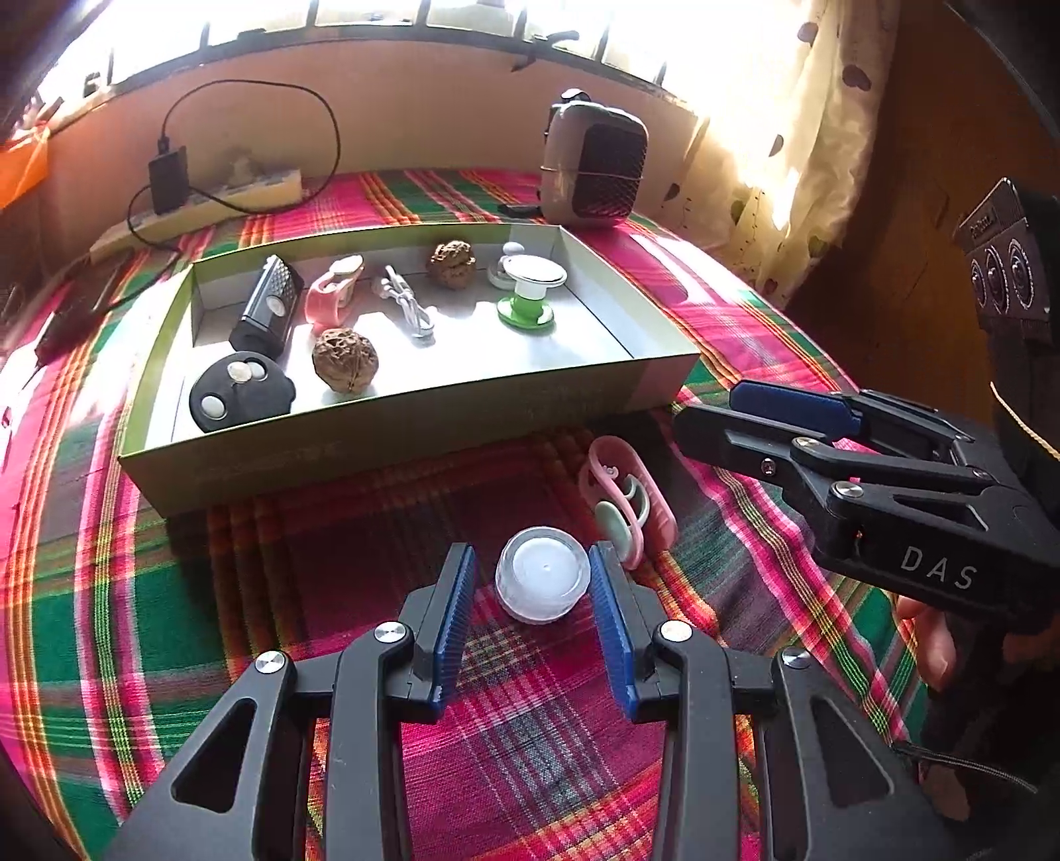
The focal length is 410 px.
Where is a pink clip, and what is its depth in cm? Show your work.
Pixel: (613, 458)
Opposite edges: (591, 444), (655, 553)
Size in the image = √((655 − 591)² + (553 − 444)²) = 126 px
True size ≈ 4.7 cm
Distance from the camera = focal length × true size ÷ size in the image = 410 × 4.7 ÷ 126 = 15.3 cm
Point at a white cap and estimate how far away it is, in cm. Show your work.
Pixel: (542, 569)
Opposite edges: (508, 542), (572, 606)
Size in the image = √((572 − 508)² + (606 − 542)²) = 91 px
True size ≈ 2.8 cm
Distance from the camera = focal length × true size ÷ size in the image = 410 × 2.8 ÷ 91 = 12.6 cm
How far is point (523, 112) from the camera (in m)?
0.44
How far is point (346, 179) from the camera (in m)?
0.38
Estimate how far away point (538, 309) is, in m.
0.22
